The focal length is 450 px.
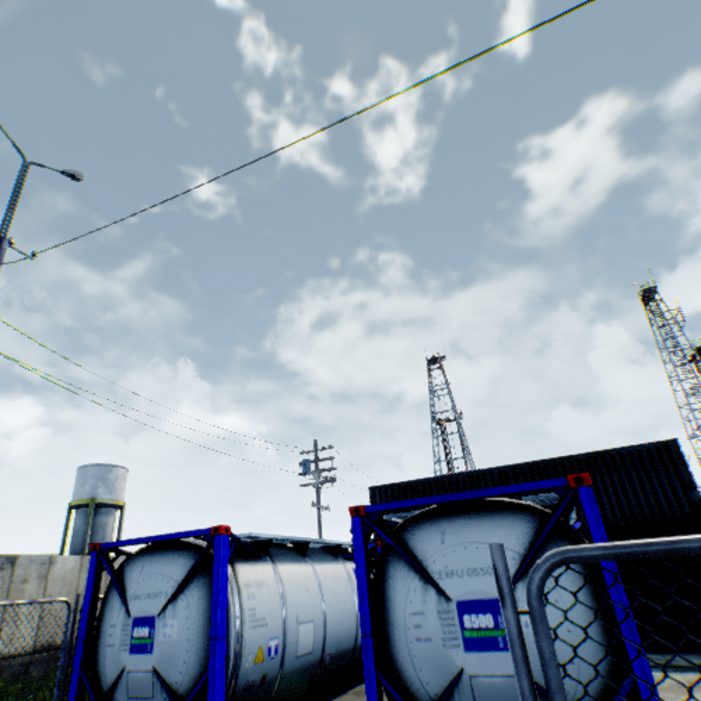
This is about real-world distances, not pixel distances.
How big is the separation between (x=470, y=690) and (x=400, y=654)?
0.85 m

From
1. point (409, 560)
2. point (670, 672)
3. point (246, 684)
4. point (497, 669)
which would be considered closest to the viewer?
point (497, 669)

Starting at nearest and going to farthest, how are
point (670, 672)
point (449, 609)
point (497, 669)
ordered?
point (497, 669), point (449, 609), point (670, 672)

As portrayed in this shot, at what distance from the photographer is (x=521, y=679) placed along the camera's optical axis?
1752 millimetres

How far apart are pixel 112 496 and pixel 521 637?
42609mm

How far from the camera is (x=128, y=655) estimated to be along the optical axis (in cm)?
663

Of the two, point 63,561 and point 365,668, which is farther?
point 63,561

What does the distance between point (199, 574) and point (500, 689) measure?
14.8 feet

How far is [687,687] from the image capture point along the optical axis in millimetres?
1600

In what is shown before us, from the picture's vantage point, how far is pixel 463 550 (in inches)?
214

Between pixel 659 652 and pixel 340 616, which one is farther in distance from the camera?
pixel 659 652

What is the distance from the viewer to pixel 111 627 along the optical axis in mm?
7030

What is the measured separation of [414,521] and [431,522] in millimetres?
238

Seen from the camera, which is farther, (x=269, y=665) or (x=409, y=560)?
(x=269, y=665)

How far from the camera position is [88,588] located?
7457 millimetres

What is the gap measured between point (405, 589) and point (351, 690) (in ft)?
19.6

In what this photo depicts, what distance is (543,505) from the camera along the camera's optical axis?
22.5 ft

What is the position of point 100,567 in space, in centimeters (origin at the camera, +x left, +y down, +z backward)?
(450, 391, -769)

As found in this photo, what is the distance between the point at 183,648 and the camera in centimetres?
639

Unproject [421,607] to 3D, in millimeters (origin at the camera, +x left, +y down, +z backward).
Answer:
(-830, 3096, -5344)

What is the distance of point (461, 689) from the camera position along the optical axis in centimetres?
487

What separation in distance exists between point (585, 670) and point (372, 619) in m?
2.30

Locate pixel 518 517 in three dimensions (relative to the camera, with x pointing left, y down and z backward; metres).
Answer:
(-1.99, 2.03, -5.46)
